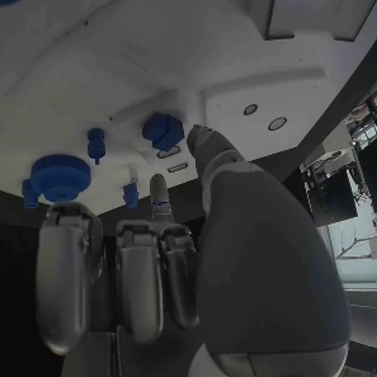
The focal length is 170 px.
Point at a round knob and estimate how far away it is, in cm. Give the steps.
Location: (164, 129)
Edges: (150, 117), (177, 144)
Span in pixels = √((177 - 150)² + (144 - 117)²) = 38 px
Physical span ≈ 2.7 cm
Depth = focal length · physical span / span in pixels = 170 · 2.7 / 38 = 12.1 cm
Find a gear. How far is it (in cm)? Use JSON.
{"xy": [60, 175], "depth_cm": 11.9}
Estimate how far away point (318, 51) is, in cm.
9.6
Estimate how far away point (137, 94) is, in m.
0.10
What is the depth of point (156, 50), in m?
0.08
